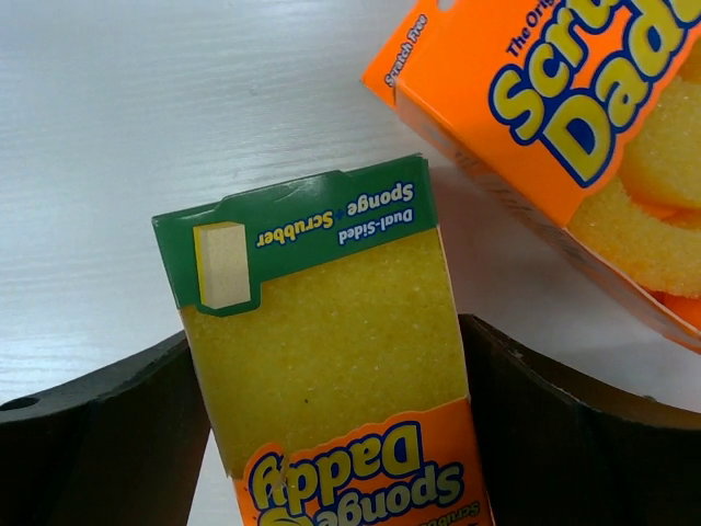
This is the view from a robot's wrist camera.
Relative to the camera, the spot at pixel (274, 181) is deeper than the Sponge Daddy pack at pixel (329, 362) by 6 centimetres.
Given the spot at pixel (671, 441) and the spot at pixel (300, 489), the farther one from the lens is the spot at pixel (300, 489).
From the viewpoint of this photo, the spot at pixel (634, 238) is 12 centimetres away.
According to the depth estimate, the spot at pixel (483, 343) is 12 centimetres from the camera.
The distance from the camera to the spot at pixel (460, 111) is 12 centimetres.
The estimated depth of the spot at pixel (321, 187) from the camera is 10 centimetres.
